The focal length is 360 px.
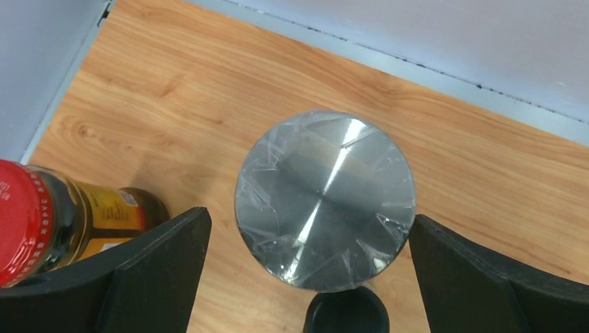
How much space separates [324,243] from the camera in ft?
0.419

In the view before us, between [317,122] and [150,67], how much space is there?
0.254 meters

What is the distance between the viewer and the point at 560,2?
0.186 metres

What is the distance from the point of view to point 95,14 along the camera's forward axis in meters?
0.397

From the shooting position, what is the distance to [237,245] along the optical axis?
0.951 ft

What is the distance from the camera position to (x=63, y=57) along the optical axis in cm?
39.0

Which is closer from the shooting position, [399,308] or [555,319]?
[555,319]

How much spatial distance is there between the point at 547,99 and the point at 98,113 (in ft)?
1.271

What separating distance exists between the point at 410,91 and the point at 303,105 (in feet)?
0.294

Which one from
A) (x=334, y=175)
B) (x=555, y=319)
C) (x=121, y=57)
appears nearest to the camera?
(x=555, y=319)

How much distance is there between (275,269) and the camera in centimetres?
13.0

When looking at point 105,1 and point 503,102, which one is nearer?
point 503,102

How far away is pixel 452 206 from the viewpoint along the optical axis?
268 millimetres

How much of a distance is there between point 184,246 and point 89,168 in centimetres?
25.1

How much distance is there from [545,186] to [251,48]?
0.266m

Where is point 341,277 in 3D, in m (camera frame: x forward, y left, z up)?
(0.126, -0.017, -0.040)

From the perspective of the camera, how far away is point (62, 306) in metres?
0.064

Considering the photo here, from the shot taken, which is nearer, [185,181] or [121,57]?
[185,181]

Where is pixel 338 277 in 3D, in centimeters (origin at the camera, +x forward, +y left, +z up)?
(12.6, -1.6, -4.0)

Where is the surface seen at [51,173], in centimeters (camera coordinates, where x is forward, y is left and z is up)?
(19.8, 13.3, -0.4)

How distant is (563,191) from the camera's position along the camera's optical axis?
0.256 metres

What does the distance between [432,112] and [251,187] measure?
7.96 inches

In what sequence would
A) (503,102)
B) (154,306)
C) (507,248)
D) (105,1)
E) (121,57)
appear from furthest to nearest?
(105,1), (121,57), (503,102), (507,248), (154,306)
